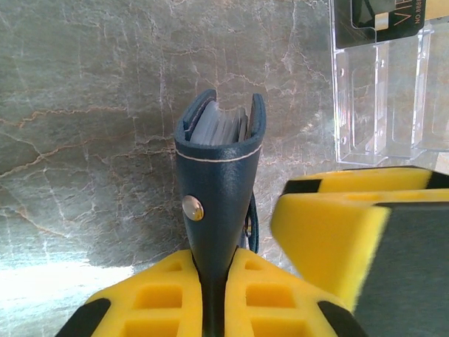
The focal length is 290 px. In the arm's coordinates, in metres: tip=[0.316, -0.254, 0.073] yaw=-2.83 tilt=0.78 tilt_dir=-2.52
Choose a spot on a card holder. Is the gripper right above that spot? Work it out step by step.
Card holder: pixel (220, 189)
Where the gripper would land: (125, 213)
Gap right in the picture: about -0.012 m (measured in the arm's xy plane; from this camera angle, the point appears right of the landing spot)
Gap up in the picture: about 0.033 m
Picture right, in the arm's axes = (cos(yaw), sin(yaw)) = (cos(-2.83), sin(-2.83)) = (-0.952, -0.307)
Picture up, in the arm's axes = (-sin(yaw), cos(yaw)) = (0.307, -0.952)
Move = gap right * picture right + gap up * picture up = -0.012 * (-0.952, -0.307) + 0.033 * (0.307, -0.952) = (0.022, -0.028) m
Target = tip + move = (0.316, -0.254) + (0.022, -0.028) = (0.338, -0.282) m
Length of the move = sqrt(0.022^2 + (-0.028)^2) = 0.036 m
Lined up (within 0.02 m)? 0.036 >= 0.02, so no
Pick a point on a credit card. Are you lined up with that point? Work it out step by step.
Credit card: pixel (382, 4)
Where the gripper would land: (125, 213)
Gap right in the picture: about 0.188 m
Gap up in the picture: about 0.112 m
Picture right, in the arm's axes = (cos(yaw), sin(yaw)) = (cos(-2.83), sin(-2.83)) = (-0.952, -0.307)
Picture up, in the arm's axes = (-sin(yaw), cos(yaw)) = (0.307, -0.952)
Move = gap right * picture right + gap up * picture up = 0.188 * (-0.952, -0.307) + 0.112 * (0.307, -0.952) = (-0.145, -0.164) m
Target = tip + move = (0.316, -0.254) + (-0.145, -0.164) = (0.171, -0.418) m
Length of the move = sqrt((-0.145)^2 + (-0.164)^2) = 0.219 m
Lined up (within 0.02 m)? 0.219 >= 0.02, so no
